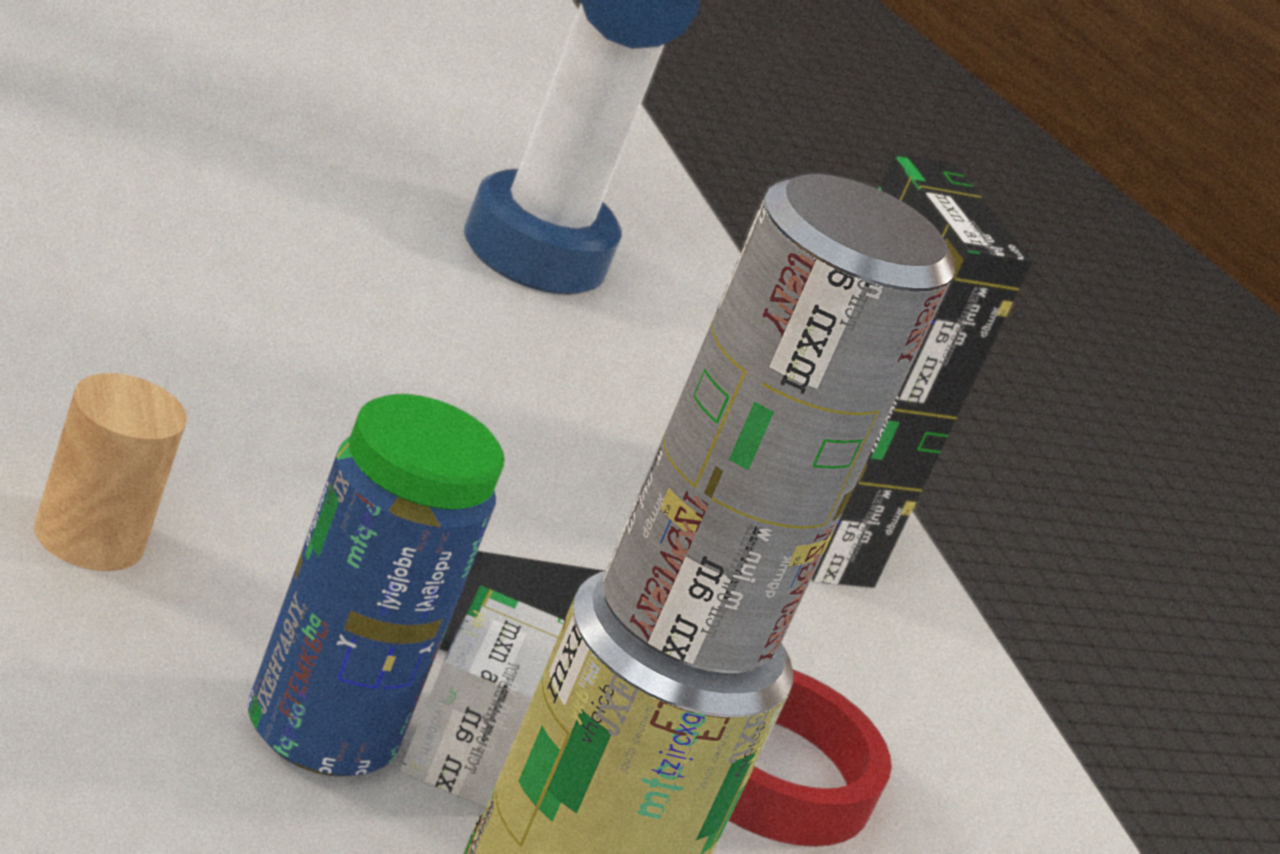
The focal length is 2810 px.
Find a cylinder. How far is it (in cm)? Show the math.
Pixel: (109, 471)
Edges: (81, 567), (138, 378)
Apparent size = sqrt((138 - 81)^2 + (567 - 378)^2) = 197 px
Actual size: about 8.3 cm
Distance from the camera = focal length * actual size / apparent size = 2810 * 8.3 / 197 = 118.4 cm
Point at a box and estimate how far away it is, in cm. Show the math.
Pixel: (481, 696)
Edges: (442, 788), (520, 602)
Apparent size = sqrt((520 - 442)^2 + (788 - 602)^2) = 202 px
Actual size: about 8.3 cm
Distance from the camera = focal length * actual size / apparent size = 2810 * 8.3 / 202 = 115.5 cm
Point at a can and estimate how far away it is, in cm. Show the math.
Pixel: (775, 422)
Edges: (675, 664), (878, 190)
Apparent size = sqrt((878 - 675)^2 + (664 - 190)^2) = 516 px
Actual size: about 14.0 cm
Distance from the camera = focal length * actual size / apparent size = 2810 * 14.0 / 516 = 76.2 cm
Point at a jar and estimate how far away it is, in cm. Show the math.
Pixel: (376, 584)
Edges: (302, 767), (445, 403)
Apparent size = sqrt((445 - 302)^2 + (767 - 403)^2) = 391 px
Actual size: about 15.5 cm
Distance from the camera = focal length * actual size / apparent size = 2810 * 15.5 / 391 = 111.4 cm
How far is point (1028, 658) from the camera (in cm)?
281.1
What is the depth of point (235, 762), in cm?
110.5
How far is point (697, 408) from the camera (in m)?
0.744
